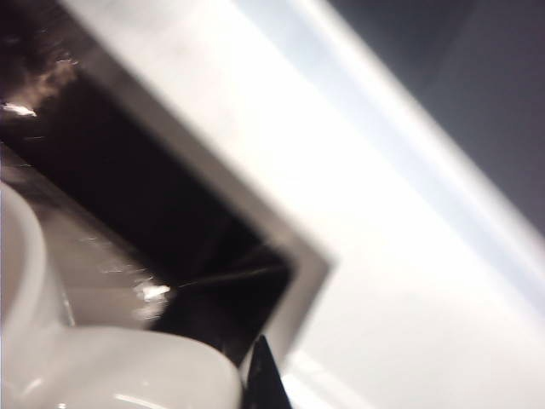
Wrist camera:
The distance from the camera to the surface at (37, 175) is 19.5cm.
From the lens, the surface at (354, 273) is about 28.6cm away.
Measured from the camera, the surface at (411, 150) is 30.1cm away.
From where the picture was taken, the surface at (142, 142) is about 22.5cm away.
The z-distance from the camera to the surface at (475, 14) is 33.0cm.
